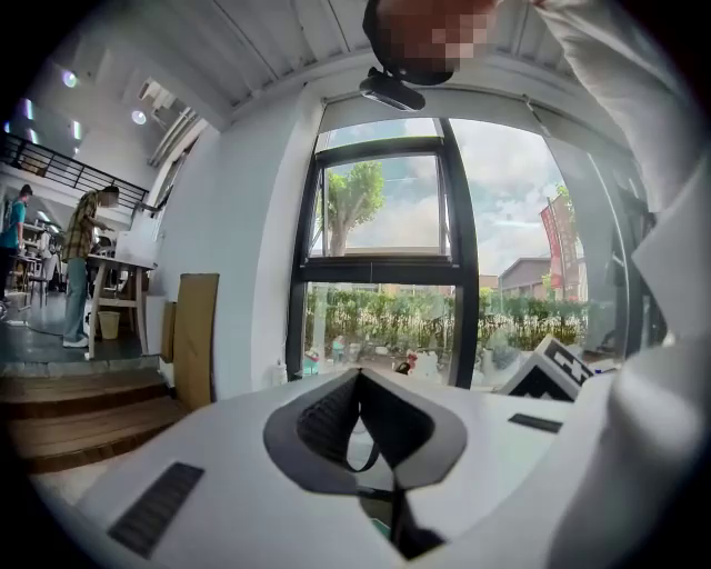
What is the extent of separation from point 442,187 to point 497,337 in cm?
83.5

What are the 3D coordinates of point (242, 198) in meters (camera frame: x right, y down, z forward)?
(-0.634, -0.494, 0.786)

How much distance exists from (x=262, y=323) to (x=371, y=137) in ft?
4.39

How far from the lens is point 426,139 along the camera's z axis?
0.80m

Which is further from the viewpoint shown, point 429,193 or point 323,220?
point 323,220

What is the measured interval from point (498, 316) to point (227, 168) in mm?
1970

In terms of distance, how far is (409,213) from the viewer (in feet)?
2.80

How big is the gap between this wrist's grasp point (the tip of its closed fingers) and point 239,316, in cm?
79.8

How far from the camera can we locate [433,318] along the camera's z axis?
0.83m

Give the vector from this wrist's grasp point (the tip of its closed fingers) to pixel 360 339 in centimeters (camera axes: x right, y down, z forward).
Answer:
(2.9, 26.9, 84.8)

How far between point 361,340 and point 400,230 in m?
0.66

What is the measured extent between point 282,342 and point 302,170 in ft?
3.43

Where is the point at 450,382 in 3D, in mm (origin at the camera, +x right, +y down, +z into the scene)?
(463, 472, 673)

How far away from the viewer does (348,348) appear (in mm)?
981

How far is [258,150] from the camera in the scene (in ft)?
2.69

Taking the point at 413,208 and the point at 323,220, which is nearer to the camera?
the point at 413,208

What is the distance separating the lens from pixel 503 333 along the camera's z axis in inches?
25.39

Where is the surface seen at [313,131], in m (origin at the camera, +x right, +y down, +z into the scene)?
(-0.298, -1.137, 0.962)

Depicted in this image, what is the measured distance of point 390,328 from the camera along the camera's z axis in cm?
90.1

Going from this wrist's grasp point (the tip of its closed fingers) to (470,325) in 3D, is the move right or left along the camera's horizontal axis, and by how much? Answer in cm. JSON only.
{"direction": "right", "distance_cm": 49.8}

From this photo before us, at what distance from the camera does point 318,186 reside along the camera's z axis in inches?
39.95

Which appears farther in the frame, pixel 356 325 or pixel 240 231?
pixel 356 325

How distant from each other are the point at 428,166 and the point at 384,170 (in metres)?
0.27

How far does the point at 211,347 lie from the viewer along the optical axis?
732mm

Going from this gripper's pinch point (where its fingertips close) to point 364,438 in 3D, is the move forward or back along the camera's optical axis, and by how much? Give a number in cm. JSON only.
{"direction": "forward", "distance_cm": 37.6}
